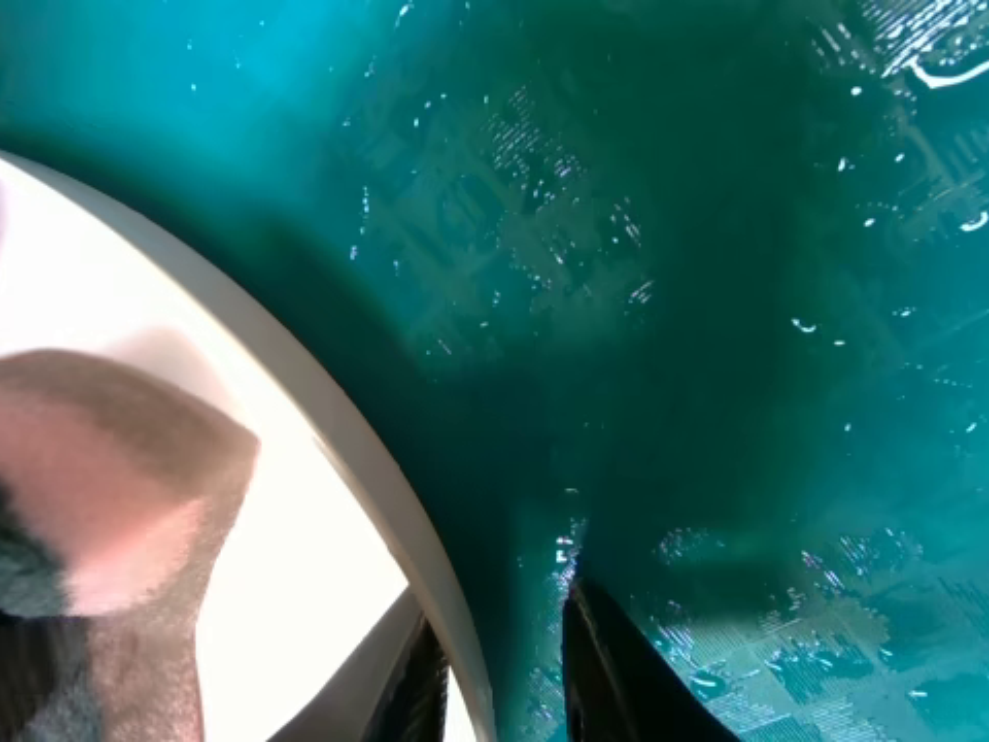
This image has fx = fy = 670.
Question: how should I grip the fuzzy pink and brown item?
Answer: gently, with a light squeeze

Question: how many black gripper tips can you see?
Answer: two

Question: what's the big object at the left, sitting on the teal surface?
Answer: It's a white, round-rimmed plate or shallow dish.

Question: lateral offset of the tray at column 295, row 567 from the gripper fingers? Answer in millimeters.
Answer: Approximately 32 millimeters to the left.

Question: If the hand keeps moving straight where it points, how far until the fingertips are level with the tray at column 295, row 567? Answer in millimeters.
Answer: About 10 millimeters.

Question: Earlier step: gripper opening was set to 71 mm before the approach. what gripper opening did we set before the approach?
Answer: 71 mm

